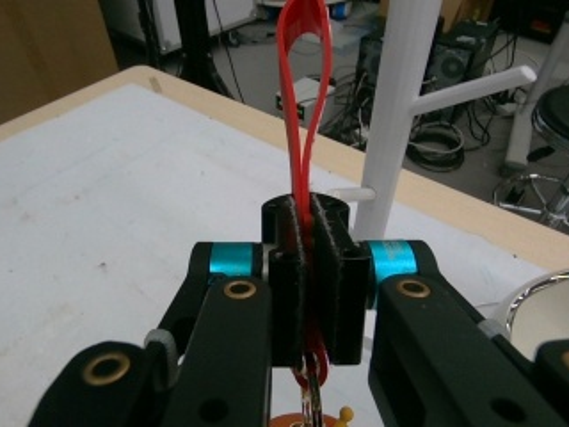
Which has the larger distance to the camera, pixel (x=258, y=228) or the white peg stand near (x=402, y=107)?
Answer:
pixel (x=258, y=228)
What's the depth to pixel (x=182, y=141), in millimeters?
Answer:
493 millimeters
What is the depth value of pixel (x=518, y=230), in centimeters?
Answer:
40.0 centimeters
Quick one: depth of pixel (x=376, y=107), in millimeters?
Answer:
189 millimeters
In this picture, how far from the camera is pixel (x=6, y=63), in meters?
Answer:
1.589 meters
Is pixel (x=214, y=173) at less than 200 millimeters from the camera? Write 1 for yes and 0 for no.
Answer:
0
